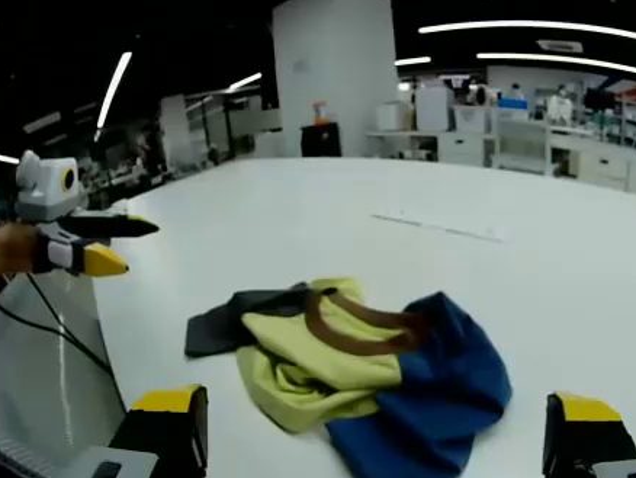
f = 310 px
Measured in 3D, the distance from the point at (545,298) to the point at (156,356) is 0.51 metres.
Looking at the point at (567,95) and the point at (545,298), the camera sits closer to the point at (545,298).
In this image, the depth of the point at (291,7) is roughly 2.91 metres.
